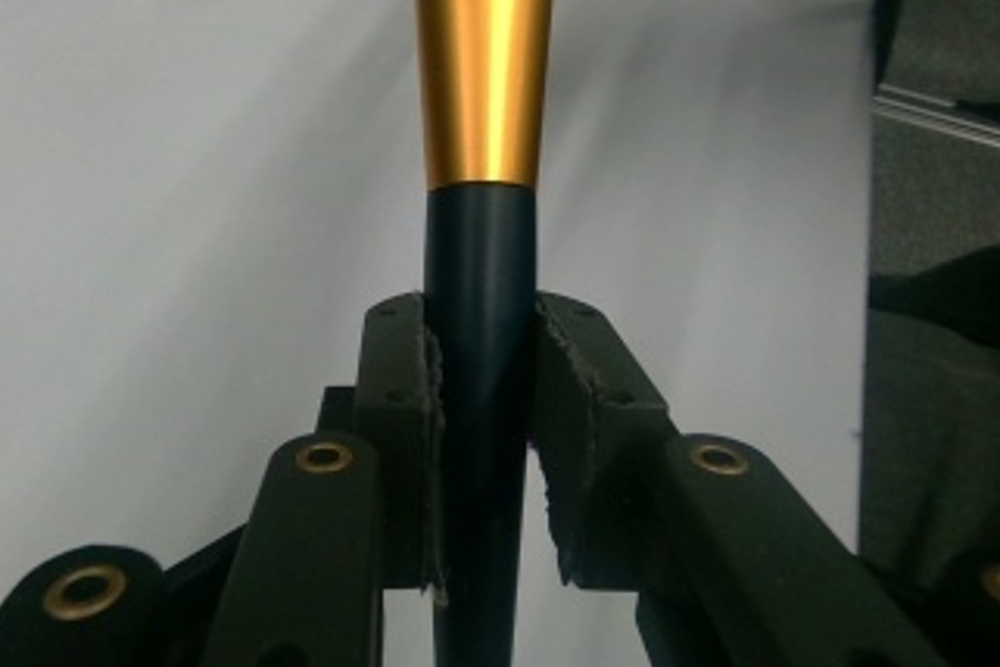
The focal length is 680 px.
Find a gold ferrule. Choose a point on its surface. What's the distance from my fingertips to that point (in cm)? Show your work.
Where the fingertips would meet: at (478, 353), depth ≈ 11.4 cm
Gold ferrule: at (481, 60), depth ≈ 8.7 cm
Forward = object depth - fingertip depth = 8.7 - 11.4 = -2.7 cm
Right of the fingertips ≈ -0.2 cm
Down from the fingertips ≈ -3.9 cm
Straight-line distance = √(forward² + right² + down²) = √((-2.7)² + (-0.2)² + (-3.9)²) = 4.7 cm
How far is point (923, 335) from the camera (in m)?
0.369
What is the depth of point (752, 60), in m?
0.298
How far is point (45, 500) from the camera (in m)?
0.191
